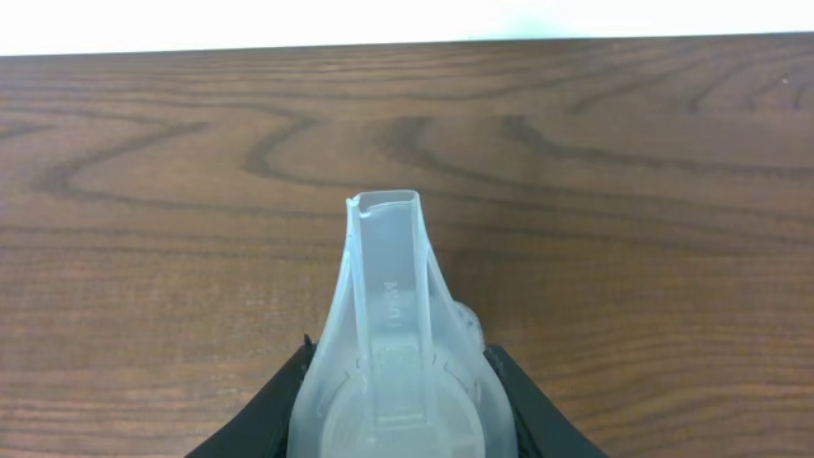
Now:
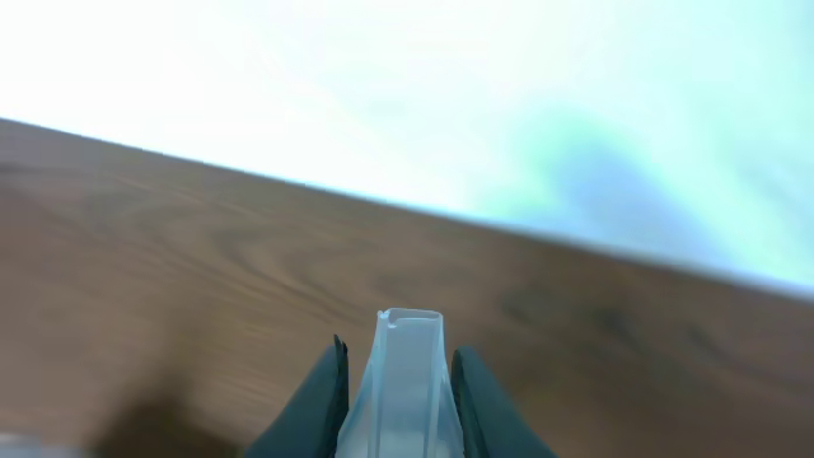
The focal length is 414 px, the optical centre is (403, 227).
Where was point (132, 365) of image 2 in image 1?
out of view
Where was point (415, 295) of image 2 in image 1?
[106, 186]
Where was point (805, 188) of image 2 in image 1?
out of view
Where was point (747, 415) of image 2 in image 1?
[584, 223]
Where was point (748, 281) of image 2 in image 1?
[582, 42]
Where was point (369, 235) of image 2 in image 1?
[27, 114]
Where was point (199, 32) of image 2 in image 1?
out of view
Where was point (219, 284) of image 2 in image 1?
out of view
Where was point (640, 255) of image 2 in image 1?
[437, 41]
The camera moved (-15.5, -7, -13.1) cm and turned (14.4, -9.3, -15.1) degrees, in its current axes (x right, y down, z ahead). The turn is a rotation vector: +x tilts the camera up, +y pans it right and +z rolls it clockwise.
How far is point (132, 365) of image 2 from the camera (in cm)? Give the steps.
In image 1: out of view, so can't triangulate
Depth ≈ 40.2 cm
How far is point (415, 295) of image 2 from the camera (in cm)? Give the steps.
In image 1: (106, 186)
Lens distortion: small
With the camera's turn undone = (106, 186) rotated by (-14.4, 9.3, 15.1) degrees = (206, 228)
Parallax in x = 206 − 415 = -209 px
Pixels from centre = 206 − 403 = -197 px
Depth = (focal length × move right − pixels from centre × move ahead) / parallax = (414 × (-15.5) − (-197) × (-13.1)) / (-209) = (-6417 − 2580.7) / (-209) = -8997.7 / (-209) = 43.1 cm
